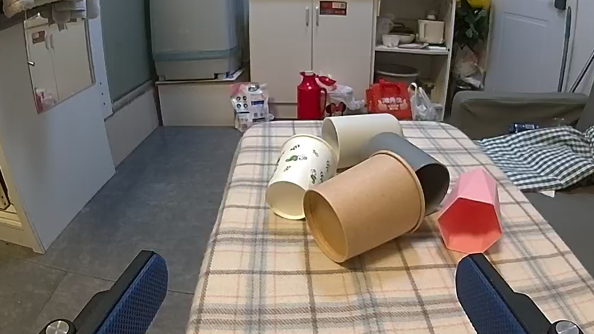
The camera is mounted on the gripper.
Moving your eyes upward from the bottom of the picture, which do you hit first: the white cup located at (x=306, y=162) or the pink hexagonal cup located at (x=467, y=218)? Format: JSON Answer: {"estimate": "the pink hexagonal cup"}
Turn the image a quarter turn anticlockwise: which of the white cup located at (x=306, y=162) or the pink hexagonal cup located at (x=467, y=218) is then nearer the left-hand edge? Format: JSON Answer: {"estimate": "the white cup"}
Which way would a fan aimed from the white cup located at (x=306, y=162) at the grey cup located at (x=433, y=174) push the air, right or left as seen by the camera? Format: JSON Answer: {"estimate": "right"}
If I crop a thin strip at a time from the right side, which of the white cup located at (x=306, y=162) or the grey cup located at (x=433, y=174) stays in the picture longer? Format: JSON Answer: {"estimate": "the white cup"}
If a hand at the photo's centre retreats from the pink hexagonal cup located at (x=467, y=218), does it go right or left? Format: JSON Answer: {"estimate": "left"}
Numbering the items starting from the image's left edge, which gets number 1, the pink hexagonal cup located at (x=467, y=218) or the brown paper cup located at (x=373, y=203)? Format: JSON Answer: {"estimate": "the brown paper cup"}
